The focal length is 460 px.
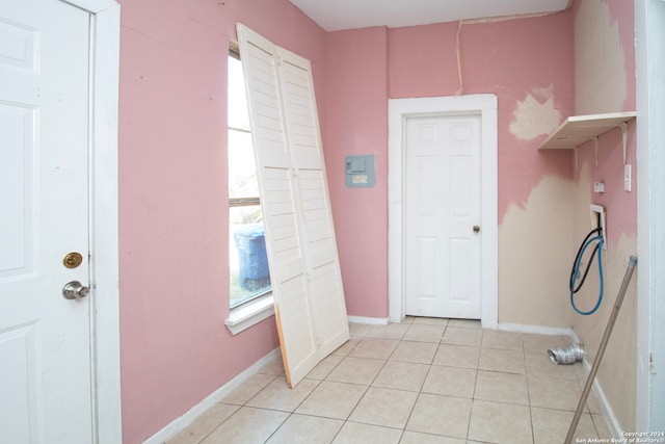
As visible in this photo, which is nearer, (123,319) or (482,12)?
(123,319)

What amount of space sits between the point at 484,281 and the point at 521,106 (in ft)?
5.00

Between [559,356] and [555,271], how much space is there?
3.02ft

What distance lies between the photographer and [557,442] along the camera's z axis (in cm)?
221

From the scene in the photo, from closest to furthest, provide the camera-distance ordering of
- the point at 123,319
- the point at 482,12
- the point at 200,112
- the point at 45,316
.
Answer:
1. the point at 45,316
2. the point at 123,319
3. the point at 200,112
4. the point at 482,12

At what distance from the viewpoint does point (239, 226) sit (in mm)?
3039

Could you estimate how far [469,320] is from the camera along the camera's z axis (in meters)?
4.24

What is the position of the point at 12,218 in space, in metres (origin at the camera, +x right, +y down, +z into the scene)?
(-1.11, -0.01, 1.59)

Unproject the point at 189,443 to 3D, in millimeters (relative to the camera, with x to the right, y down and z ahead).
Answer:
(-700, 1084, 2242)

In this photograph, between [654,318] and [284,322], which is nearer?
[654,318]

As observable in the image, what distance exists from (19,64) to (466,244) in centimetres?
356

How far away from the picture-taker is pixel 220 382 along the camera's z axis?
272cm

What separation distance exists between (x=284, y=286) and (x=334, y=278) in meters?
0.75

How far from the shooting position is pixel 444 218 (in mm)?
4234

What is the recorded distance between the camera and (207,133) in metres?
2.58

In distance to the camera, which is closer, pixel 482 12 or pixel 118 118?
pixel 118 118

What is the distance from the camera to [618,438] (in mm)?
2154

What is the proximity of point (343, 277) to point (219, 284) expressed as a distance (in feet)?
5.85

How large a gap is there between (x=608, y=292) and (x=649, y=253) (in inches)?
27.8

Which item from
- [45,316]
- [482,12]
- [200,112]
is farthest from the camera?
[482,12]

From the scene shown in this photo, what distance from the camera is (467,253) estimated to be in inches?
165

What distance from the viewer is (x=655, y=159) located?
6.06 feet

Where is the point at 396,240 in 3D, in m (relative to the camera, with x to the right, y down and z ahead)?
(0.59, 0.17, 4.21)
